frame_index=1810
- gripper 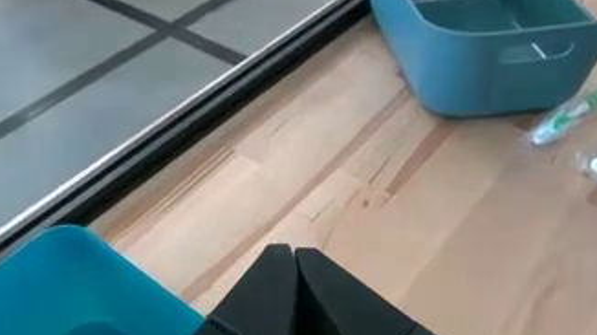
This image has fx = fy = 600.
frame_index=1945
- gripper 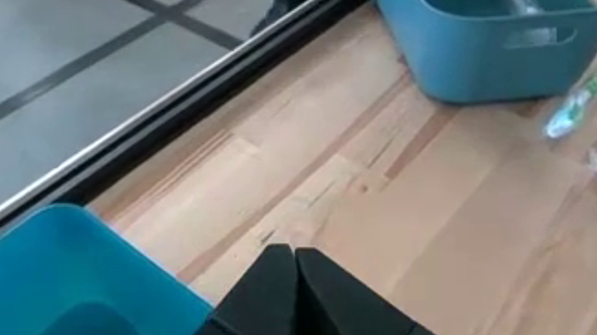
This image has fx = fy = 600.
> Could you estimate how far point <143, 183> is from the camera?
~39.0 cm.
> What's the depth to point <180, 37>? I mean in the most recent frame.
~218.3 cm.
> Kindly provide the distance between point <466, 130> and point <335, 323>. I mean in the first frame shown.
~39.0 cm.
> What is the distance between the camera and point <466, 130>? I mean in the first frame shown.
~44.4 cm.
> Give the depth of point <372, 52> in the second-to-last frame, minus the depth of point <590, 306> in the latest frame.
19.6 cm.
